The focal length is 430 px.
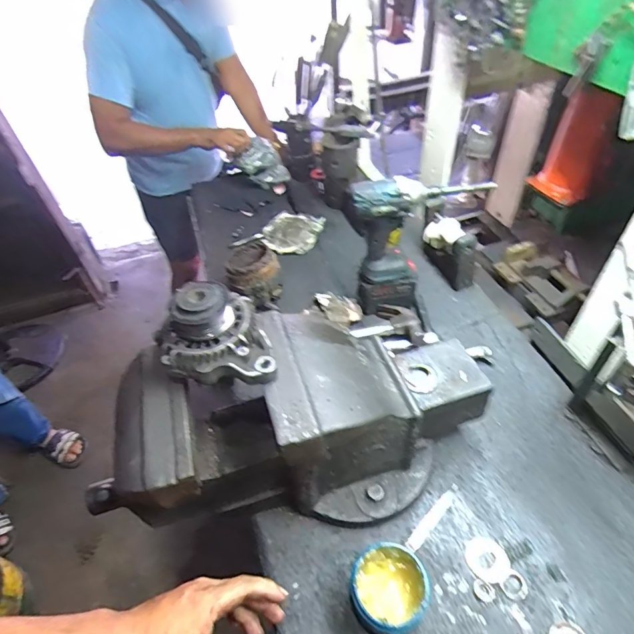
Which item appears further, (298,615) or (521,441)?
(521,441)

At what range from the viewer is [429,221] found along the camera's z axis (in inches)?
37.61

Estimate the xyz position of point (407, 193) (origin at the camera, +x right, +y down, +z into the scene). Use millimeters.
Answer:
(154, -209, 723)

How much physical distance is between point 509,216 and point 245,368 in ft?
4.157

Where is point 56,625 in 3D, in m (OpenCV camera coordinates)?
(-0.240, 0.284, 0.393)

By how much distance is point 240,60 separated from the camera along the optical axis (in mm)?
1224

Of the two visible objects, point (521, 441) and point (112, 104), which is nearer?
point (521, 441)

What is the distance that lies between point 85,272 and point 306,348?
183.7 cm

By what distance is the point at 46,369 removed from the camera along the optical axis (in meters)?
1.894

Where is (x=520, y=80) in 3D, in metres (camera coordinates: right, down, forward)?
(0.577, -0.672, 1.210)

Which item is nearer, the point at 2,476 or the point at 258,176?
the point at 258,176

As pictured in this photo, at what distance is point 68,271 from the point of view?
197.1 centimetres

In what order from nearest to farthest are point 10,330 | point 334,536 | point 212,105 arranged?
point 334,536
point 212,105
point 10,330

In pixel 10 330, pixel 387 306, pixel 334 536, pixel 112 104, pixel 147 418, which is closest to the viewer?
pixel 147 418

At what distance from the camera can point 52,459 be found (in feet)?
5.258

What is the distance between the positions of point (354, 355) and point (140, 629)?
369 millimetres

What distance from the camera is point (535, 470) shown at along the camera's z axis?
678 millimetres

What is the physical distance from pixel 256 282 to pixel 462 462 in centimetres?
52.8

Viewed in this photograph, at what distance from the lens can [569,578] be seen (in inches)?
22.44

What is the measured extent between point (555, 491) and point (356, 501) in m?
0.309

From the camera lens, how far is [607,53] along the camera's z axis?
66.4cm

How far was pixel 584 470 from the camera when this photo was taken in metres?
0.668

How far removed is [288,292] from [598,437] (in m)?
0.684
